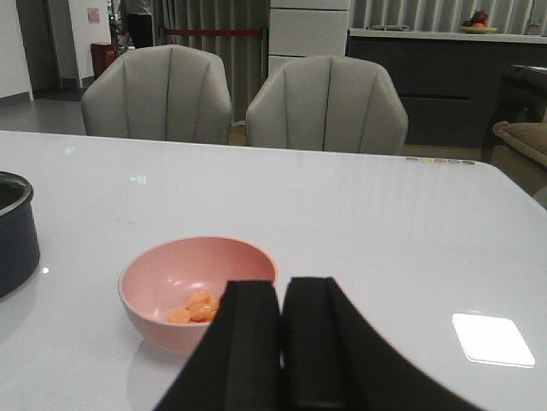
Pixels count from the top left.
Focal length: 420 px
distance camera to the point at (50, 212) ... 0.60 metres
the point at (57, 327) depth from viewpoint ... 0.39 metres
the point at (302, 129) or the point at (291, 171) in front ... the point at (291, 171)
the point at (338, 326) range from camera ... 0.09 metres
